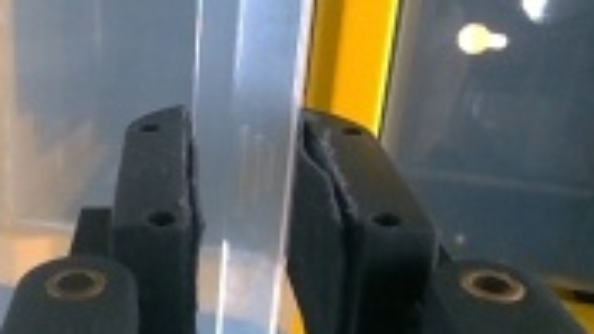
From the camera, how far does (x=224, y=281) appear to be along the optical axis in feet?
0.338

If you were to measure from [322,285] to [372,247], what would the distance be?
13 mm

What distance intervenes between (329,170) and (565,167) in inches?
4.30

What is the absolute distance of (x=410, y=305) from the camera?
0.081 meters

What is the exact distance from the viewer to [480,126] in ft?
0.601

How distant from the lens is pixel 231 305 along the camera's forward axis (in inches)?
4.08

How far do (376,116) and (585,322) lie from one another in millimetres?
70

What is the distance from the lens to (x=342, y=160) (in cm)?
9.3

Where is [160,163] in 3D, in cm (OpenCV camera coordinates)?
(-1.7, 0.0, 9.0)

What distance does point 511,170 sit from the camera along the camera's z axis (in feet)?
0.611

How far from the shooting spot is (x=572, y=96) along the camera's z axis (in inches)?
7.05

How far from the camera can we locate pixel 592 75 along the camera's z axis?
0.581 feet

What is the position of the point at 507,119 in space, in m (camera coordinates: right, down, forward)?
(0.049, -0.011, 0.182)

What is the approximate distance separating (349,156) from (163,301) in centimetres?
3.1

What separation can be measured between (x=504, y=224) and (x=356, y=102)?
0.163 feet

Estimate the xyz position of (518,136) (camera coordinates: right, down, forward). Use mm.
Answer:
(51, -7, 183)

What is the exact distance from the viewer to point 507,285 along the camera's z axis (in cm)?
7.7

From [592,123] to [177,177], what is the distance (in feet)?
0.408
